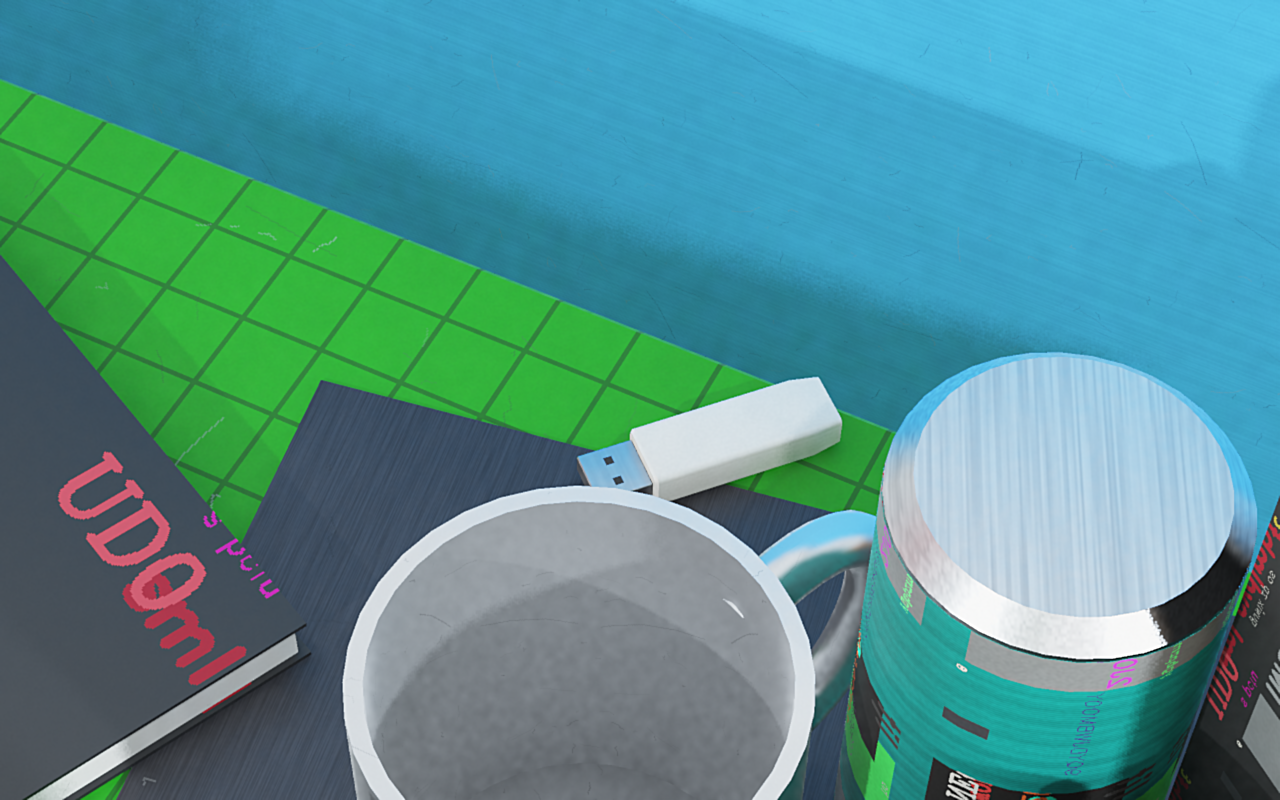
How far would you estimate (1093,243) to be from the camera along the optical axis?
0.74 m

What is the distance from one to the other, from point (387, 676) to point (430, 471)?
0.12 metres

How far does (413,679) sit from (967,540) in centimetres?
11.3

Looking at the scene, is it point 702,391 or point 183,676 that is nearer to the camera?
point 183,676

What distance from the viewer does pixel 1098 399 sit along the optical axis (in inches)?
14.56

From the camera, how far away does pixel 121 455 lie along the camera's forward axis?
51.3cm

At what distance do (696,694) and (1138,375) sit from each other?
4.40 inches

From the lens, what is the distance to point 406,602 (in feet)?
1.34

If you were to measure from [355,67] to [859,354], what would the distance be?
18.8cm

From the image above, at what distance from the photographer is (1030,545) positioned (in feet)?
1.16

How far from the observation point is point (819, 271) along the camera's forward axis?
31.58 inches

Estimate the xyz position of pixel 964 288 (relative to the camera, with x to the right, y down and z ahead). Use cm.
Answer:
(9.8, -3.4, 77.6)

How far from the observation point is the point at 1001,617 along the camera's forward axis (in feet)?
1.15

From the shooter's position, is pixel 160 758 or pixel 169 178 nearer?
pixel 160 758

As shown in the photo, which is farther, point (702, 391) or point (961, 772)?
point (702, 391)

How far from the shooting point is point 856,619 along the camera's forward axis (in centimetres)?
45.4

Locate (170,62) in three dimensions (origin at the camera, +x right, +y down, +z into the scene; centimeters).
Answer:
(-16.1, -11.6, 88.0)
